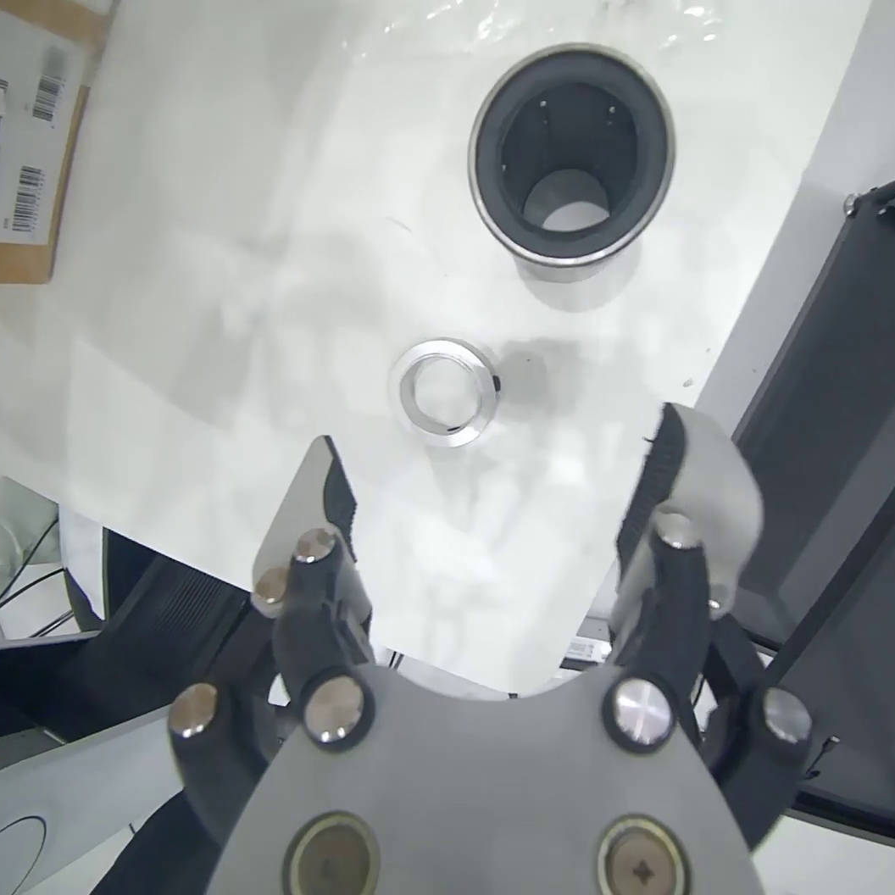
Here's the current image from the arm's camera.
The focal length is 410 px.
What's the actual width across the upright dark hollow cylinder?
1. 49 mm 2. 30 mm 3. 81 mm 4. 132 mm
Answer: 1. 49 mm
